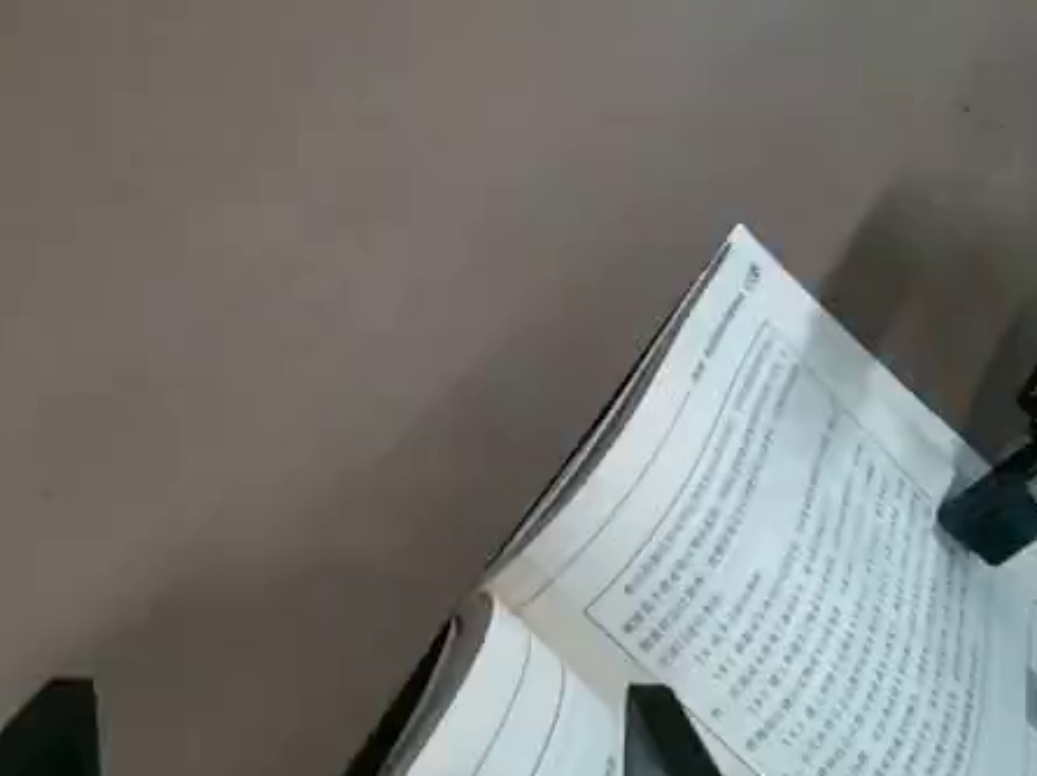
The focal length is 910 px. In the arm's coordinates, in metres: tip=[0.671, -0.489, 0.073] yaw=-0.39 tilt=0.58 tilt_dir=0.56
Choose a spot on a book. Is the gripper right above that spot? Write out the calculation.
Book: pixel (739, 548)
Going straight down, the gripper lands at: (279, 702)
Offset right in the picture ≈ 0.126 m
Offset up in the picture ≈ 0.042 m
Picture right, in the arm's axes = (cos(yaw), sin(yaw)) = (cos(-0.39), sin(-0.39)) = (0.925, -0.380)
Picture up, in the arm's axes = (-sin(yaw), cos(yaw)) = (0.380, 0.925)
Move = offset right * picture right + offset up * picture up = 0.126 * (0.925, -0.380) + 0.042 * (0.380, 0.925) = (0.133, -0.009) m
Target = tip + move = (0.671, -0.489) + (0.133, -0.009) = (0.804, -0.498) m
Distance to move = sqrt(0.133^2 + (-0.009)^2) = 0.133 m
Lined up (within 0.02 m)? 0.133 >= 0.02, so no
